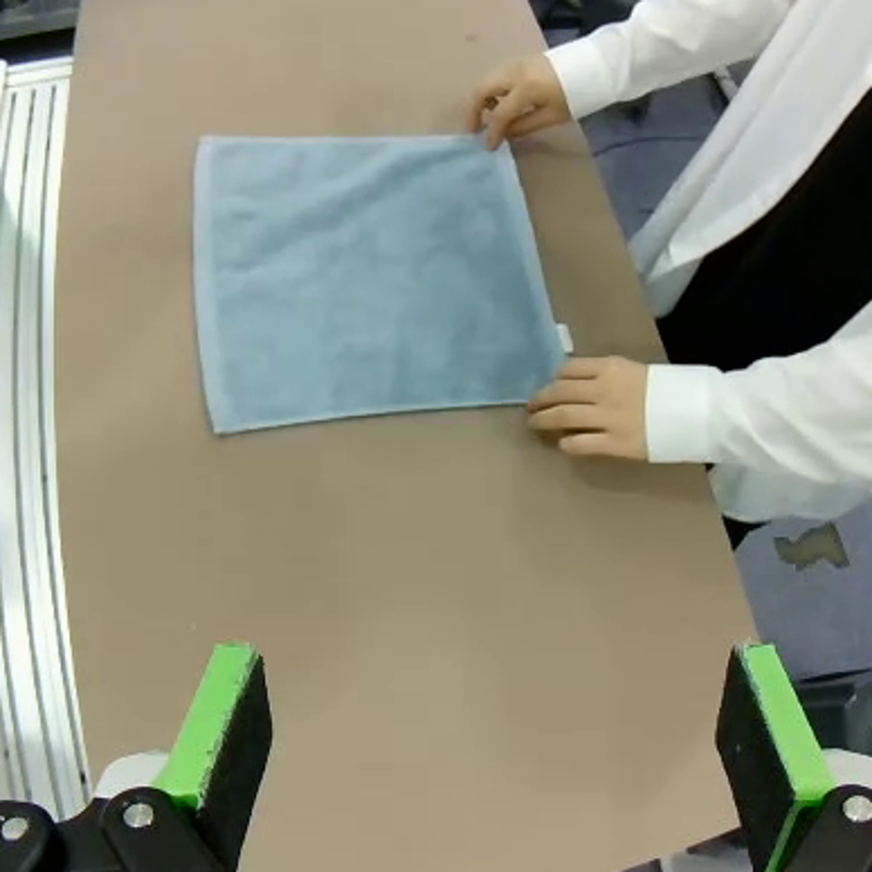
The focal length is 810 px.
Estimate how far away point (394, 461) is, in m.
0.710
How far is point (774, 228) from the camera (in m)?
0.672
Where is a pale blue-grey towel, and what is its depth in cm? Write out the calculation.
Position in the image: (371, 286)
Opposite edges: (196, 287), (536, 253)
Size in pixels = sqrt((536 - 196)**2 + (287 - 253)**2) = 342 px
Actual size ~ 34.5 cm
Distance = focal length * actual size / size in pixels = 810 * 34.5 / 342 = 81.7 cm
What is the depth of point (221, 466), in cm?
67.2
